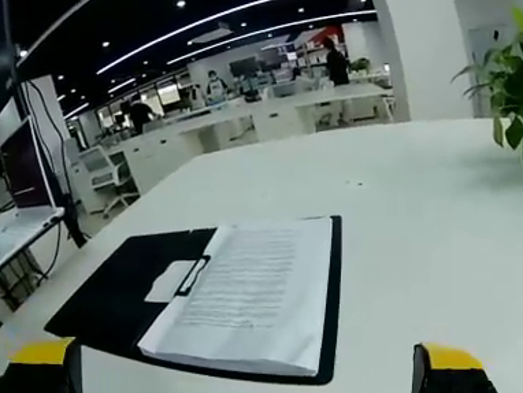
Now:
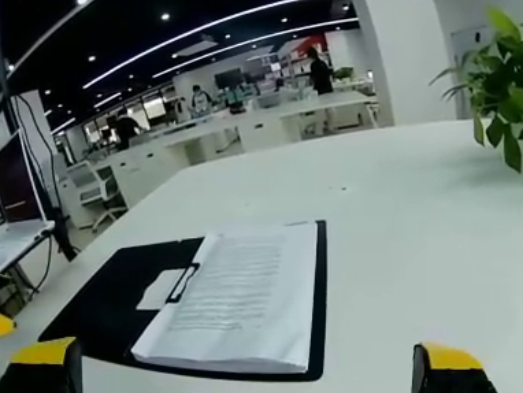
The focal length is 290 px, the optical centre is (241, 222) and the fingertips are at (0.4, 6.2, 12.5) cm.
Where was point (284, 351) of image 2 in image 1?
[294, 353]
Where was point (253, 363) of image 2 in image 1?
[263, 364]
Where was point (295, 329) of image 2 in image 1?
[306, 330]
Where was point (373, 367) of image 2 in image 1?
[383, 372]
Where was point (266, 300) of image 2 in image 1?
[279, 298]
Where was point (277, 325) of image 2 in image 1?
[288, 325]
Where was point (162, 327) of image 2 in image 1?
[170, 322]
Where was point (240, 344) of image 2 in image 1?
[250, 344]
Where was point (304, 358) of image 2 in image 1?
[315, 361]
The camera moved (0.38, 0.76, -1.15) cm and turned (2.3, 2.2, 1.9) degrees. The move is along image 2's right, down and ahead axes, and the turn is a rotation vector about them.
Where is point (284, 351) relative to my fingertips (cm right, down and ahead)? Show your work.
Same point in image 1: (294, 353)
Lens distortion: noticeable, but triangulation still works here
Without the rotation = (294, 353) rotated by (-2.3, -2.2, -1.9) degrees = (288, 365)
Parallax in y = 365 - 351 = 14 px
Pixels from centre = 365 - 222 = 143 px
Depth = (focal length * move down - pixels from centre * move ahead) / parallax = (290 * 0.76 - 143 * (-1.15)) / 14 = (220.4 - (-164.45)) / 14 = 384.85 / 14 = 27.5 cm
Right of the camera ~ 4.4 cm
Down from the camera ~ 13.2 cm
Offset = (right, down, depth) - fingertips = (4.4, 13.2, 27.5) - (0.4, 6.2, 12.5) = (4.0, 7.0, 15.0) cm
Between the fingers? no
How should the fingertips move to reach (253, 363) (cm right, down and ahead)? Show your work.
Same point in image 1: (263, 364)
Lens distortion: noticeable, but triangulation still works here
Without the rotation = (263, 364) rotated by (-2.3, -2.2, -1.9) degrees = (257, 378)
Parallax in y = 378 - 363 = 15 px
Pixels from centre = 378 - 222 = 156 px
Depth = (focal length * move down - pixels from centre * move ahead) / parallax = (290 * 0.76 - 156 * (-1.15)) / 15 = (220.4 - (-179.4)) / 15 = 399.8 / 15 = 26.7 cm
Right of the camera ~ 1.2 cm
Down from the camera ~ 14.3 cm
Offset = (right, down, depth) - fingertips = (1.2, 14.3, 26.7) - (0.4, 6.2, 12.5) = (0.8, 8.1, 14.2) cm
Between the fingers? no
